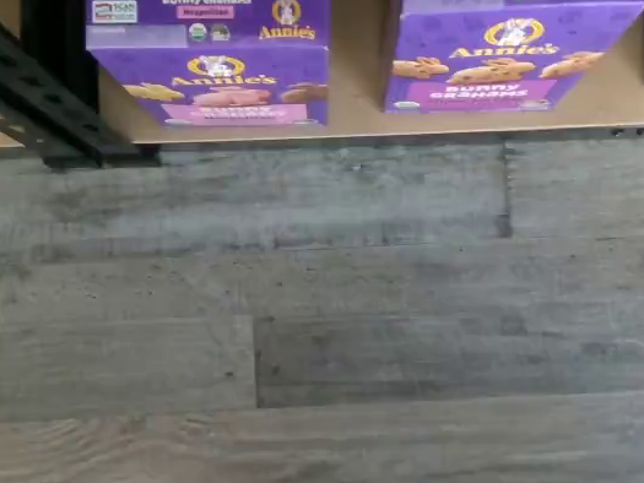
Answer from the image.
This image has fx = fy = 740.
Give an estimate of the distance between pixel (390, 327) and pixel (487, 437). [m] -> 0.128 meters
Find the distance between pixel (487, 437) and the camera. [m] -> 0.651 meters
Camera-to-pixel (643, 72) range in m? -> 0.616 meters
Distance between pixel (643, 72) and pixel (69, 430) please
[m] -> 0.582 meters
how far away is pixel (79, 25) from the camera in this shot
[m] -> 0.576 meters
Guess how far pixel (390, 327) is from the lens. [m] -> 0.666 meters
